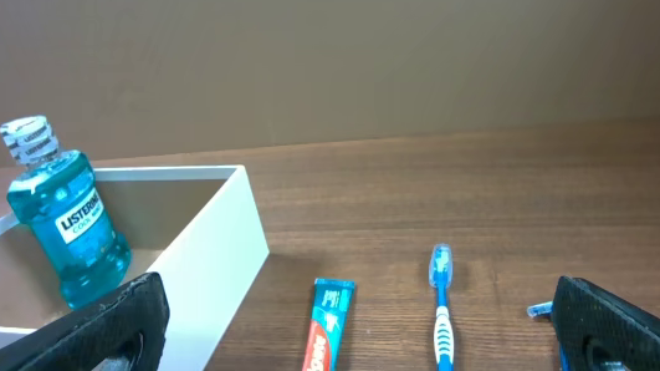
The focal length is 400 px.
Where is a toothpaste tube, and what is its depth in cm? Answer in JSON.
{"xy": [333, 290], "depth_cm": 33.6}
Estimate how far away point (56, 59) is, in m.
0.610
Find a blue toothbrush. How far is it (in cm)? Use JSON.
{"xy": [441, 253], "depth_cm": 34.4}
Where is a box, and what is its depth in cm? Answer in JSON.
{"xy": [182, 209], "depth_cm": 38.6}
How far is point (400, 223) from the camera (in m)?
0.428
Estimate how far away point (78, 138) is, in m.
0.675
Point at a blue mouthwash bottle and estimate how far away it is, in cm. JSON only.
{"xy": [52, 194], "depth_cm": 31.7}
